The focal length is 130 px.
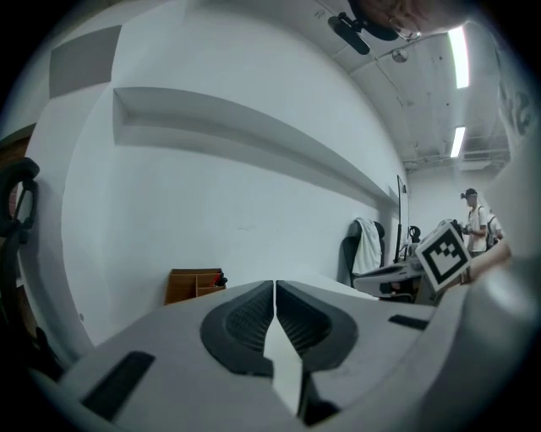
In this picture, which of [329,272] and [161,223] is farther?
[329,272]

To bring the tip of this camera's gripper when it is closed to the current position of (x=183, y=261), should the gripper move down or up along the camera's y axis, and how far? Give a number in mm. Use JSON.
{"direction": "down", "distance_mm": 120}

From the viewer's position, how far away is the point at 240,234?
1.745ft

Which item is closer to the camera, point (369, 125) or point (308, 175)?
point (308, 175)

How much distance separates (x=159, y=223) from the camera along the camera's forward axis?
14.77 inches

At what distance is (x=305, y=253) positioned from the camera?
0.720m

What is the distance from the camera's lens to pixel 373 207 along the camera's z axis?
1.289 meters

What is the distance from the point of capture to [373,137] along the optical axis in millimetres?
1041

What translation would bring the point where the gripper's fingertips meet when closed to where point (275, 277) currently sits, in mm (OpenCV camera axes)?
(11, 263, 506)

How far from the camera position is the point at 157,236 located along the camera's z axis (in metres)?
0.370

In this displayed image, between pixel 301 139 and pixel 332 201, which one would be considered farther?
pixel 332 201

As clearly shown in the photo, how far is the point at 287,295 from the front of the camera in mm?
86

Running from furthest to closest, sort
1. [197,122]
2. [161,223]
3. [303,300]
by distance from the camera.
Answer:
[197,122]
[161,223]
[303,300]

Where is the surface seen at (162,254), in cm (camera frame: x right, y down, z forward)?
(-40.0, 14.3, 37.5)

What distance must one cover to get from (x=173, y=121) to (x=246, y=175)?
39.9 centimetres

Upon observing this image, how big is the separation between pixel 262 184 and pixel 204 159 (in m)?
0.275

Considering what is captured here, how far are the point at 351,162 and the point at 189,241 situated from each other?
96.8 cm

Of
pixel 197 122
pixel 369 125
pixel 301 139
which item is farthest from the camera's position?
pixel 369 125

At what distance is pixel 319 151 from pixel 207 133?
56.6 centimetres

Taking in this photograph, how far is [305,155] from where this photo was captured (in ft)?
2.316

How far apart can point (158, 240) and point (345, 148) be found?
1.054 meters

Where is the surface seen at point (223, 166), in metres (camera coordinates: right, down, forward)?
(-0.200, -0.207, 0.496)

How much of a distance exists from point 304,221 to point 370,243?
0.627 metres

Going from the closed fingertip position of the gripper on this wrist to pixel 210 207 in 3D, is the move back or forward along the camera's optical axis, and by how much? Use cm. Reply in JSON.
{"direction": "forward", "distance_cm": 36.1}

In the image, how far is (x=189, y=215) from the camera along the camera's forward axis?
433mm

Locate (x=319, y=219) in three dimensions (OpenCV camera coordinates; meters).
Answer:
(0.308, 0.026, 0.779)

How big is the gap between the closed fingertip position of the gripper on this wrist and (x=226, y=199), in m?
0.455
